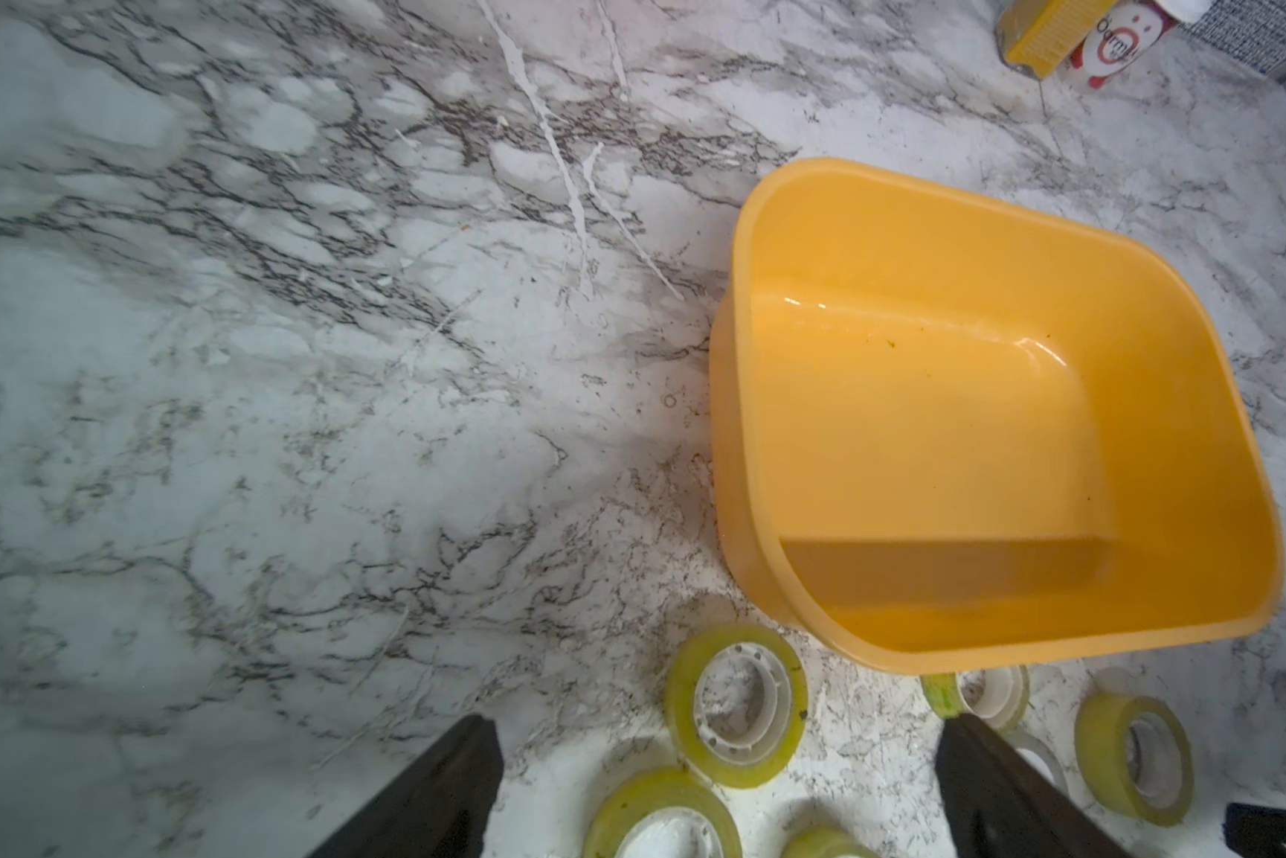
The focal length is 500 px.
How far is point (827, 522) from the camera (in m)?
0.205
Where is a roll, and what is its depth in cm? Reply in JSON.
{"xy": [741, 757], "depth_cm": 16.0}
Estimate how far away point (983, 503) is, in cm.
23.3
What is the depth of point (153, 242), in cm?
15.6
